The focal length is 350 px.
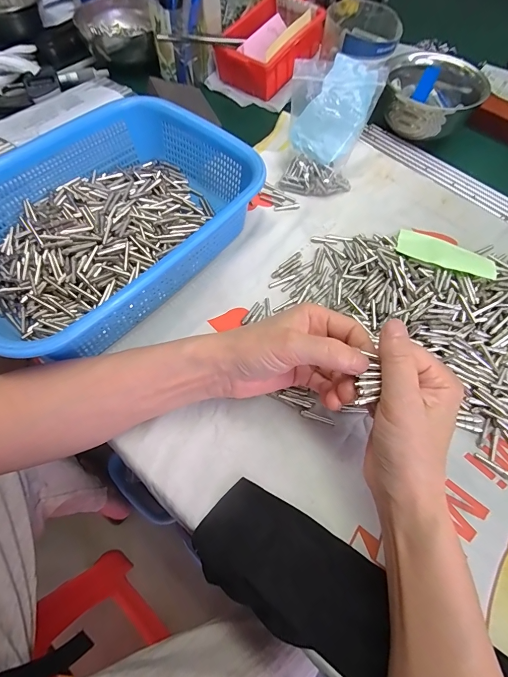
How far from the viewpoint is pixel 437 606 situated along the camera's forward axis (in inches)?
7.25

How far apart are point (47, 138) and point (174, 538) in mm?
901

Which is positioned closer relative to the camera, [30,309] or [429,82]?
[30,309]

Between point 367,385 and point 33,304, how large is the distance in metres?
0.297

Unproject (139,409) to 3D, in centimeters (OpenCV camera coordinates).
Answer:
(-8.5, 5.3, 26.0)

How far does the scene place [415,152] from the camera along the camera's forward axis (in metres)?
0.456

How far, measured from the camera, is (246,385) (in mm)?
253

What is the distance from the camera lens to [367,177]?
16.99 inches

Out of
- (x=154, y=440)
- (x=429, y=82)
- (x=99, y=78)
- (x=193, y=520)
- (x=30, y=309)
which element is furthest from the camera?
(x=99, y=78)

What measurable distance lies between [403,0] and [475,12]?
244 millimetres

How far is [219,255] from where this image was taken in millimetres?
369

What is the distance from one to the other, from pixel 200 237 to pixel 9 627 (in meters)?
0.497

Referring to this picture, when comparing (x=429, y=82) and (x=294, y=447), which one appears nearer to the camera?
(x=294, y=447)

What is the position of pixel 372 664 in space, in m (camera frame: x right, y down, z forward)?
(0.072, 0.199, 0.214)

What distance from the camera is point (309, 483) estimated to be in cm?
26.8

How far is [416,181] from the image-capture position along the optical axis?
1.381 feet

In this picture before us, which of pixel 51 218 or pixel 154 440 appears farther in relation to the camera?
pixel 51 218

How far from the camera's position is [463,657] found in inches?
6.85

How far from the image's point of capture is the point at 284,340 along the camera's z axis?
219mm

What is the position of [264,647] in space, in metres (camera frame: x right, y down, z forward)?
(0.013, 0.396, 0.451)

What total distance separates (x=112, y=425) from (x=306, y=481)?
0.503ft

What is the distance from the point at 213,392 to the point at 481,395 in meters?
0.223

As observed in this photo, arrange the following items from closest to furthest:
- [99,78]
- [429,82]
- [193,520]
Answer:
[193,520] → [429,82] → [99,78]
